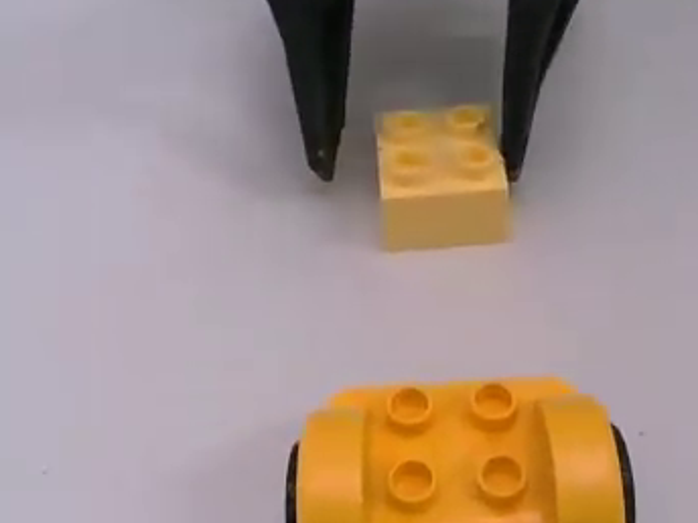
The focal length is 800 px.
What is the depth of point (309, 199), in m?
0.222
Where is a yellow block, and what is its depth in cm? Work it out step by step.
Pixel: (445, 191)
Edge pixels: (381, 182), (504, 172)
Size in the image = √((504 − 381)² + (182 − 172)²) = 123 px
Real size ≈ 3.1 cm
Distance from the camera = focal length × real size ÷ size in the image = 800 × 3.1 ÷ 123 = 20.2 cm
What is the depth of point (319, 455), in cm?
13.5
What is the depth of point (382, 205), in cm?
19.9
